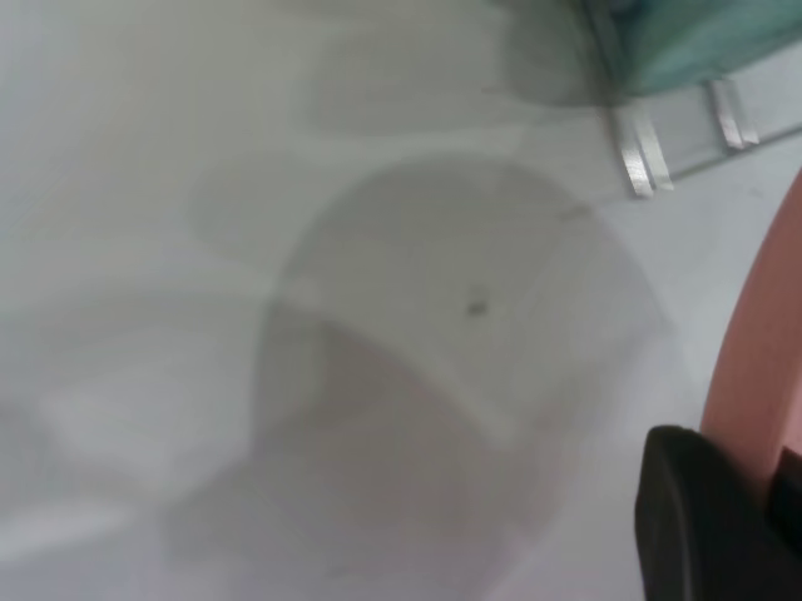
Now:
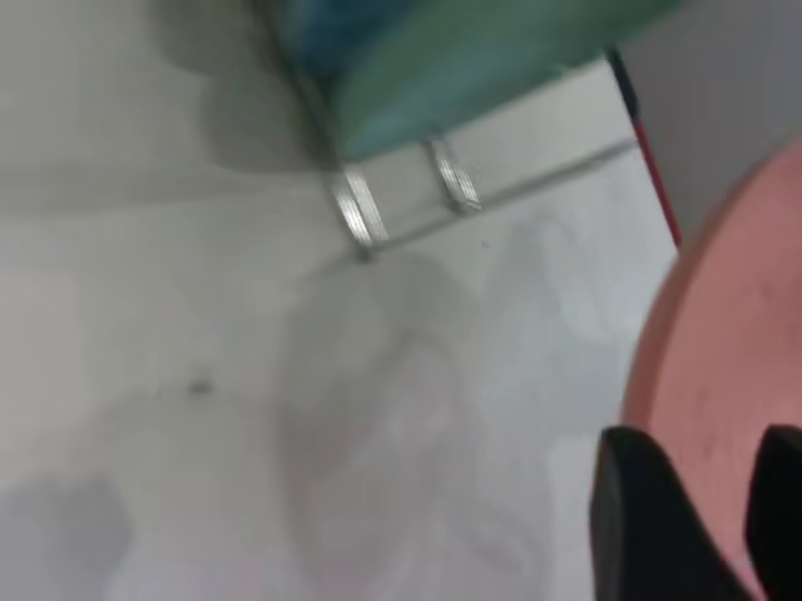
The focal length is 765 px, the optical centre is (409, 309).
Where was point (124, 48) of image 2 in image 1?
out of view
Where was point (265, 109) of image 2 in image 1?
[556, 47]
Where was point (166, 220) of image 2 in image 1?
[472, 148]
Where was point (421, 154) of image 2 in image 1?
[701, 98]
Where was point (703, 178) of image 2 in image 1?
out of view
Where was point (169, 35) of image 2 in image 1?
out of view
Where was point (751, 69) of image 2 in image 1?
out of view
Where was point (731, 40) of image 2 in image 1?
out of view
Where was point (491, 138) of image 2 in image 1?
[772, 86]
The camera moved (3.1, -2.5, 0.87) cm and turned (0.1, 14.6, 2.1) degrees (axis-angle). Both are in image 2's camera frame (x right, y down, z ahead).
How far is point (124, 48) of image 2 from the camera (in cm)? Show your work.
Same point in image 1: out of view, so can't triangulate
Depth by eye ~ 24.7 cm
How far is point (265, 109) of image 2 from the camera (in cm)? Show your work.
Same point in image 1: (556, 47)
Lens distortion: small
With the camera's turn undone = (556, 47) rotated by (-0.1, -14.6, -2.1) degrees = (350, 51)
Shift in x = 350 - 265 = 85 px
Pixels from centre = 350 - 409 = -59 px
Depth = (focal length * move right - pixels from centre * move ahead) / shift = (765 * 3.1 - (-59) * 0.87) / 85 = (2371.5 - (-51.33)) / 85 = 2422.83 / 85 = 28.5 cm
